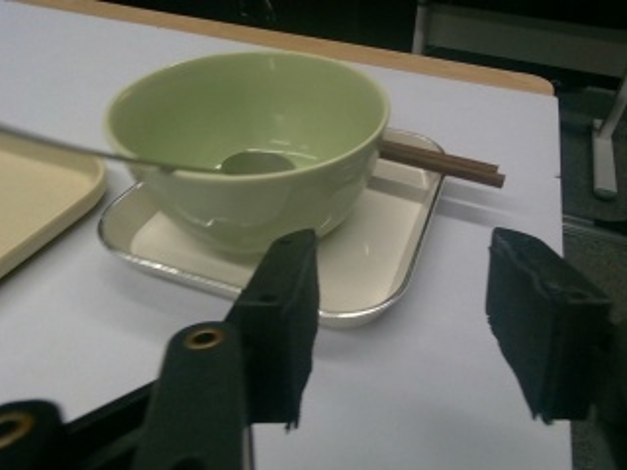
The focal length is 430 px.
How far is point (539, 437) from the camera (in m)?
0.16
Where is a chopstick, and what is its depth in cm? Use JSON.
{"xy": [479, 171], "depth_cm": 23.3}
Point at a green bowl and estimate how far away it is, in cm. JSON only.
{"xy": [287, 110], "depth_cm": 24.6}
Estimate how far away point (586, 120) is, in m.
1.80
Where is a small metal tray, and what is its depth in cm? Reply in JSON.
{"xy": [369, 249], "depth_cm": 22.0}
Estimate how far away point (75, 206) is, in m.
0.22
